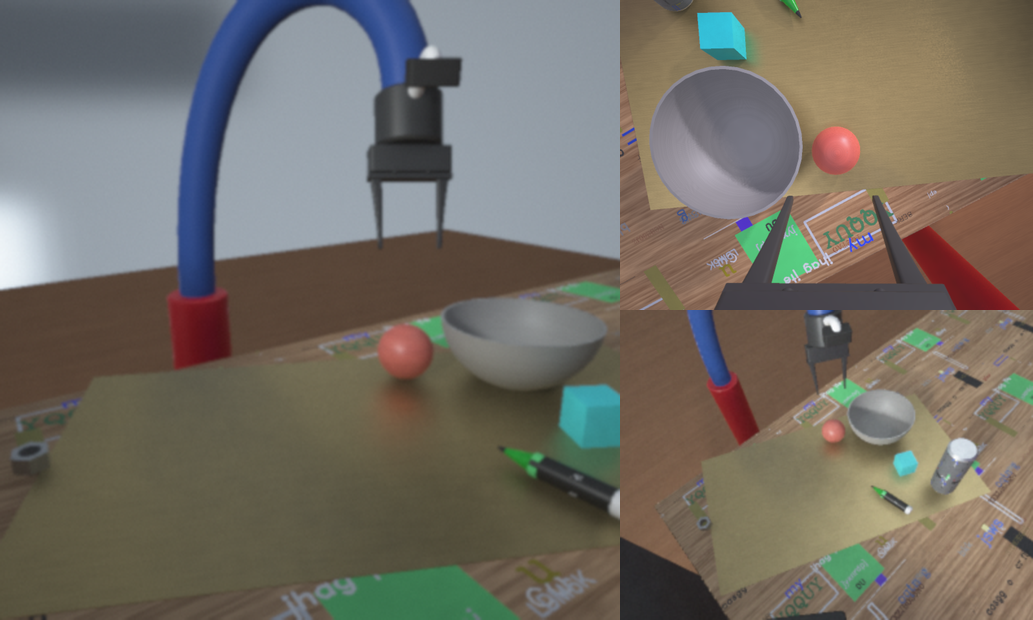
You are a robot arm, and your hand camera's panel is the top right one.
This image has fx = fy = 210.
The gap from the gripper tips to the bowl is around 18.7 centimeters.
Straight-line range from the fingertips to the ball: 7.9 centimeters.
